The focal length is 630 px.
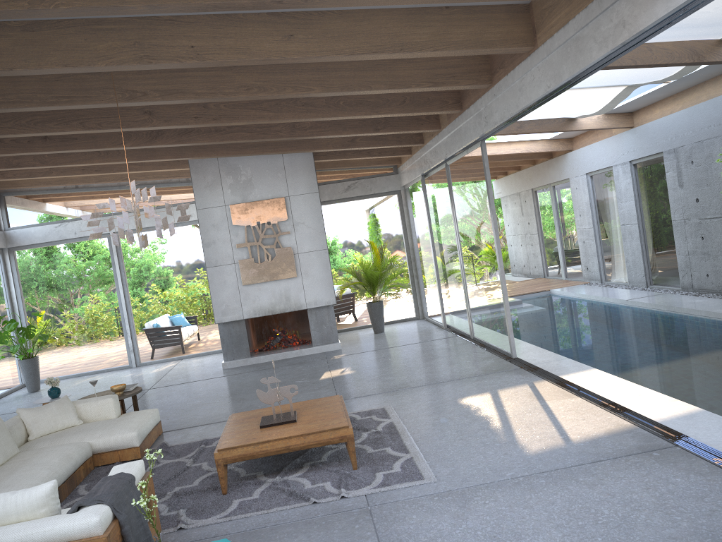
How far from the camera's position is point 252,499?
448 cm

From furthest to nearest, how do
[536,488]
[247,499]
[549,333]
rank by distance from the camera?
[549,333] > [247,499] > [536,488]

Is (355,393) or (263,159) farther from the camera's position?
(263,159)

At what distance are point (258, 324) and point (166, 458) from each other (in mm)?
6748

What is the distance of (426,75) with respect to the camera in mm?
6468

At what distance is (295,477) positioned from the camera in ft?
15.7

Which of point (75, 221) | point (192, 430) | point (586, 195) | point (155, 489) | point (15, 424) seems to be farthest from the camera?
point (586, 195)

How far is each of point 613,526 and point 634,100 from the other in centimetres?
925

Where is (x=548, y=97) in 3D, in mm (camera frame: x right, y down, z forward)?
(1674, -1548, 5592)

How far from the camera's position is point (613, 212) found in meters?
13.1

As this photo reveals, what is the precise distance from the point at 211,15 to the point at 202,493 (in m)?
3.78

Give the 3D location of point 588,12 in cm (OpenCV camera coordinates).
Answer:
(161, -183, 442)

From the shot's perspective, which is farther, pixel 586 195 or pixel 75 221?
pixel 586 195

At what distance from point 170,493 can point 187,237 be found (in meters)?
8.20

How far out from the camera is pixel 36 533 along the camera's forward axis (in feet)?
10.5

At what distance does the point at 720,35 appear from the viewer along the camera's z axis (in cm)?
738

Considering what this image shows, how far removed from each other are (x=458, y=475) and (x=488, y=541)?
3.22 ft

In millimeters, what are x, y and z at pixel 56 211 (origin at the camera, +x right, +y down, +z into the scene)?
(-5906, -1156, 12137)

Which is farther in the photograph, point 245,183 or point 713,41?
point 245,183

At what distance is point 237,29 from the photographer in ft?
16.8

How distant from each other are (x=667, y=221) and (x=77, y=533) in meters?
10.9

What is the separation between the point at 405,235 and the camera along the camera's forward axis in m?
12.8

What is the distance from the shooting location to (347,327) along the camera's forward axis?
12.8 m
